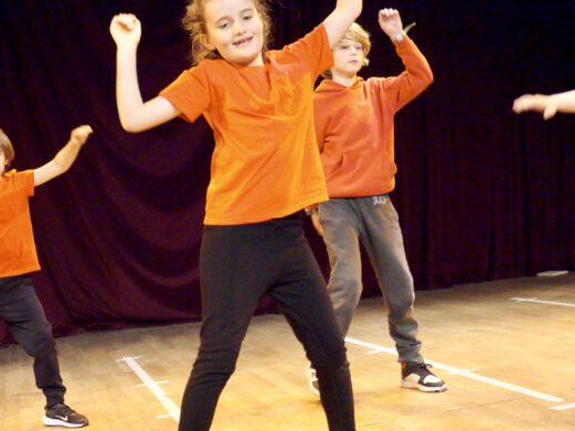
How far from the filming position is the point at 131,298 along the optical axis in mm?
7253

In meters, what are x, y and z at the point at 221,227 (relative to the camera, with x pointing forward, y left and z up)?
(2.26, 0.18, -0.03)

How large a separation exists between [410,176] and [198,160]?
2.15m

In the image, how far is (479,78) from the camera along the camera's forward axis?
8.61 metres

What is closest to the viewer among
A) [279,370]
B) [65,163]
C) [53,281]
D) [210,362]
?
[210,362]

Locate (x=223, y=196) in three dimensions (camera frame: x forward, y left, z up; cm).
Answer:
(227, 18, 5)

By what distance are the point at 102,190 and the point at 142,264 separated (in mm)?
748

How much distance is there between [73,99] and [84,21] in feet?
2.29

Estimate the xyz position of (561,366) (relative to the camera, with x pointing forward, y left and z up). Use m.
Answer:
(3.93, -1.27, -0.70)

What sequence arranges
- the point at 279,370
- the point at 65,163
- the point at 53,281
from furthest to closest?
the point at 53,281, the point at 279,370, the point at 65,163

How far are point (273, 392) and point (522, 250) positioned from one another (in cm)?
520

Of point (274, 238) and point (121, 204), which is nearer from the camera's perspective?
point (274, 238)

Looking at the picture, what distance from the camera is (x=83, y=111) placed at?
7267 mm

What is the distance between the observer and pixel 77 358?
5.77 m

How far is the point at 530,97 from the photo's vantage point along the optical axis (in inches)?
108

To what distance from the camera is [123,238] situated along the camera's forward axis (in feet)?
24.0

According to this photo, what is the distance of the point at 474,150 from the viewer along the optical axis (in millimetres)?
8572

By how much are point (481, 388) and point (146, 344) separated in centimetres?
320

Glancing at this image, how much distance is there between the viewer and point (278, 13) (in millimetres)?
7788

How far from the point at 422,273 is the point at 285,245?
6.02m

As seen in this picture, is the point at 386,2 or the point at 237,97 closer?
the point at 237,97

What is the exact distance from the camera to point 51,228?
7.07 meters

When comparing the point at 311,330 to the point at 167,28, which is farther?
the point at 167,28
